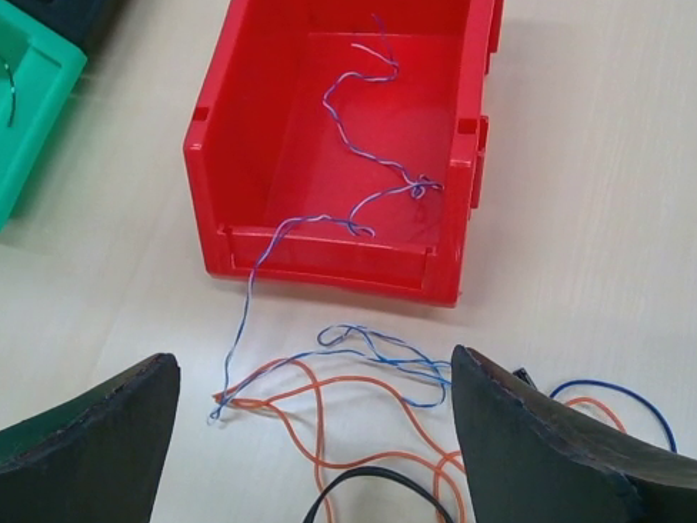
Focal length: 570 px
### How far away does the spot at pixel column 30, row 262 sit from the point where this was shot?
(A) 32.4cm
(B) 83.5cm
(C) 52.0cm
A

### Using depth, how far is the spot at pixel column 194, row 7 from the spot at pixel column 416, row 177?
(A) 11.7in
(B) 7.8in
B

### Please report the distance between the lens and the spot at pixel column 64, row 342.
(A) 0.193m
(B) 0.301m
B

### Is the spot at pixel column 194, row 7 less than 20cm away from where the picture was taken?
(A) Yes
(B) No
B

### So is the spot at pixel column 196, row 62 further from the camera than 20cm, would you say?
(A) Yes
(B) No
A

